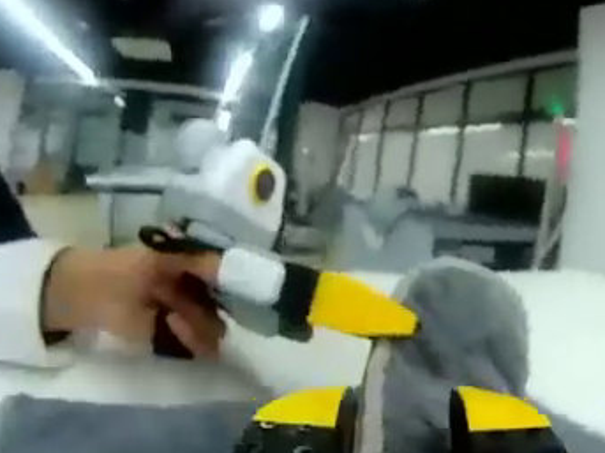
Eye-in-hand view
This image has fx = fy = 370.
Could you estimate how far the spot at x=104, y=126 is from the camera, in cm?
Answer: It's 431 cm away.
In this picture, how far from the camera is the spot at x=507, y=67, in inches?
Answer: Depth: 130 in.
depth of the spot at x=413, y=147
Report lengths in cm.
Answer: Close to 482 cm.
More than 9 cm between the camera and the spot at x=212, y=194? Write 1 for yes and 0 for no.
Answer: 1
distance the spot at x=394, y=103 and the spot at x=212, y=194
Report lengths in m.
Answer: Somewhere around 5.41 m.
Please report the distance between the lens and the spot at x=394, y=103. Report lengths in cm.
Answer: About 514 cm.
